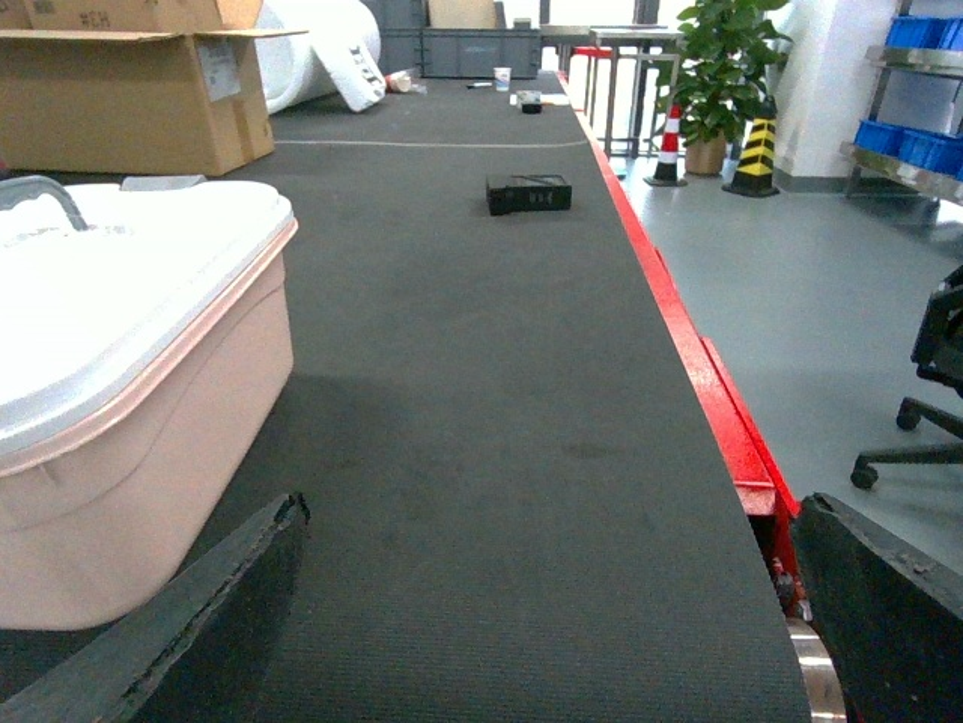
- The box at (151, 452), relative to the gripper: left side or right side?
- left
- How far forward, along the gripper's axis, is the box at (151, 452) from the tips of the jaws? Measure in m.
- 0.159 m more.
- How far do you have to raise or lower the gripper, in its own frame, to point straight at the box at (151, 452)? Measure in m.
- Move 0.111 m down.
